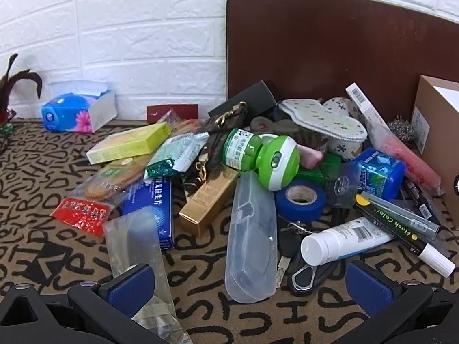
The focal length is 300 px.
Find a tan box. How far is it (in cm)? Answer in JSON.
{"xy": [206, 203], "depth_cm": 31.4}
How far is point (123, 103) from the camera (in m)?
0.584
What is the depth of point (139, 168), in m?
0.360
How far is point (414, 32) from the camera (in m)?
0.419
